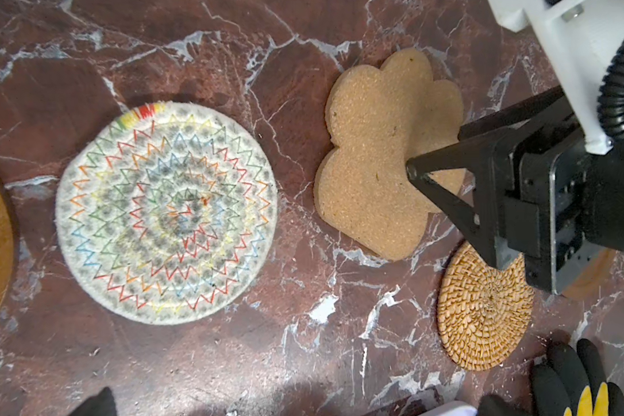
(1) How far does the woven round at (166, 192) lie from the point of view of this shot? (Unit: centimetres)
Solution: 19.3 cm
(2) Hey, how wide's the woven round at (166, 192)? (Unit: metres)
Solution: 0.106 m
